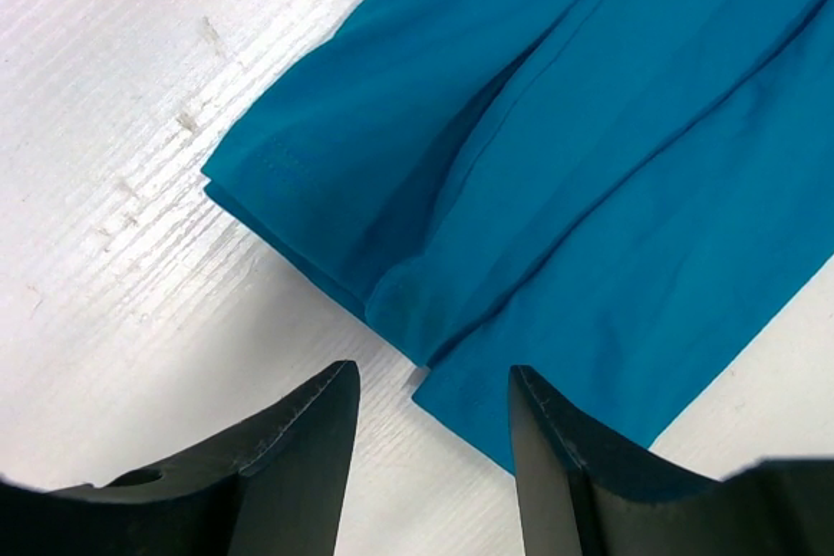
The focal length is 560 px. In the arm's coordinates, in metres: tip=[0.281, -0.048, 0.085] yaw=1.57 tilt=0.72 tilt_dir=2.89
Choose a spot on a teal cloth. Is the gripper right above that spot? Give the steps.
Teal cloth: at (576, 170)
Spot straight below the gripper: (411, 340)
Gap right in the image ~ 0.065 m
Gap up in the image ~ 0.058 m
Image right, in the arm's axes = (cos(yaw), sin(yaw)) = (cos(1.57), sin(1.57)) = (0.001, 1.000)
Image up, in the arm's axes = (-sin(yaw), cos(yaw)) = (-1.000, 0.001)
Move = gap right * image right + gap up * image up = 0.065 * (0.001, 1.000) + 0.058 * (-1.000, 0.001) = (-0.058, 0.065) m
Goal = tip + move = (0.281, -0.048) + (-0.058, 0.065) = (0.223, 0.017) m
Distance to move = sqrt((-0.058)**2 + 0.065**2) = 0.087 m
Lined up (within 0.02 m)? 0.087 >= 0.02, so no
